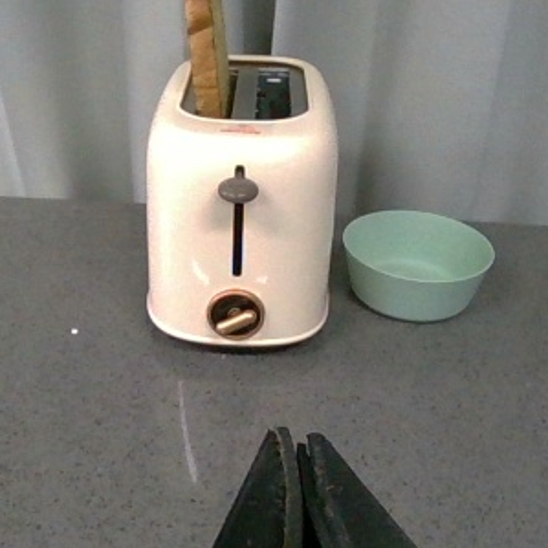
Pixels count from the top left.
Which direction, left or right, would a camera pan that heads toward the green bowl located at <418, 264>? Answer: right
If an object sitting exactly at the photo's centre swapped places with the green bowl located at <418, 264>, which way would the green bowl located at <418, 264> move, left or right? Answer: left
